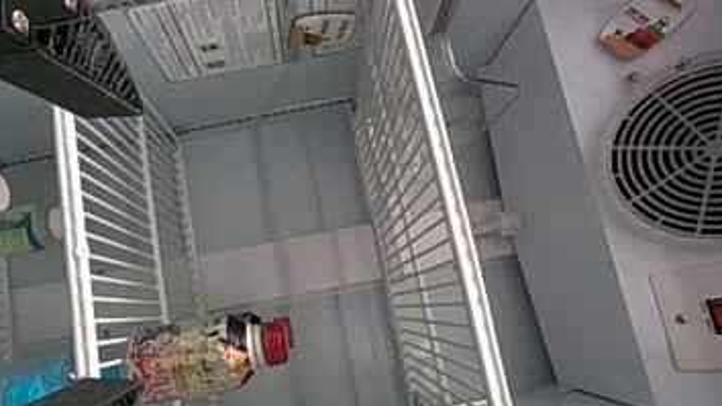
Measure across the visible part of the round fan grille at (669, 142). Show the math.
Real size ≈ 14.6 cm
Edge pixels: (669, 78), (669, 231)
Size in the image = 231 − 78 = 153 px
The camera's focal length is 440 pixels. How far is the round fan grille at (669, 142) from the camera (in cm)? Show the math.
Depth = focal length × real size / size in the image = 440 × 14.6 / 153 = 42.0 cm
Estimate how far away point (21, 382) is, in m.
0.37
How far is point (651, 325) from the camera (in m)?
0.43
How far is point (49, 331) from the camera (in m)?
0.65
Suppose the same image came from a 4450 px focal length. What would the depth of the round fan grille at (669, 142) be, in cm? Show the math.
Depth = focal length × real size / size in the image = 4450 × 14.6 / 153 = 424.6 cm
